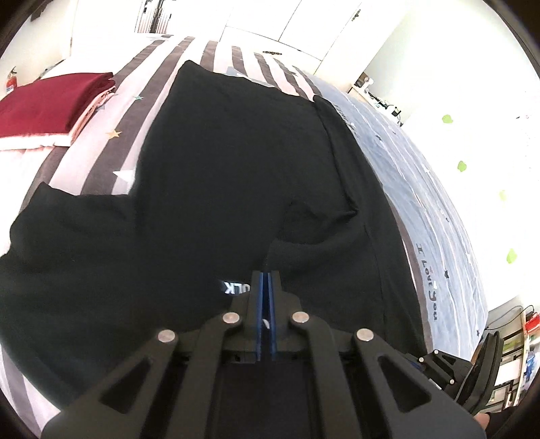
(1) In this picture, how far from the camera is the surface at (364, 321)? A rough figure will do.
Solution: 20 centimeters
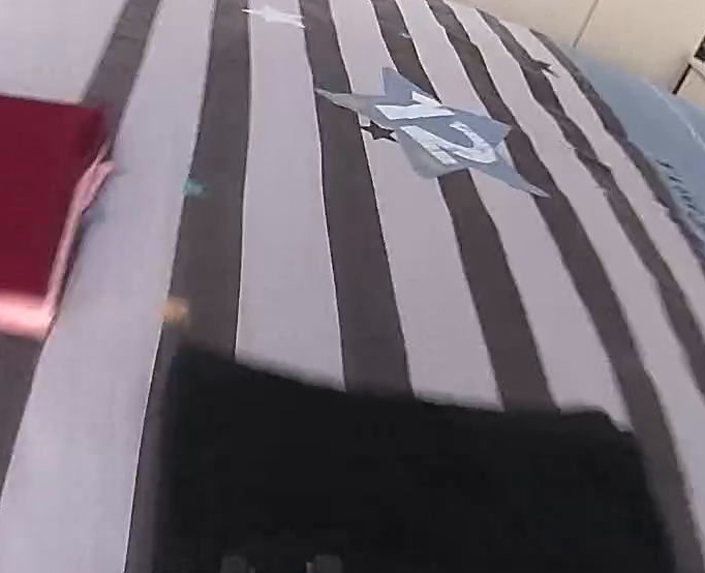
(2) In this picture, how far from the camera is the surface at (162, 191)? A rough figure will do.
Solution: 37 centimeters
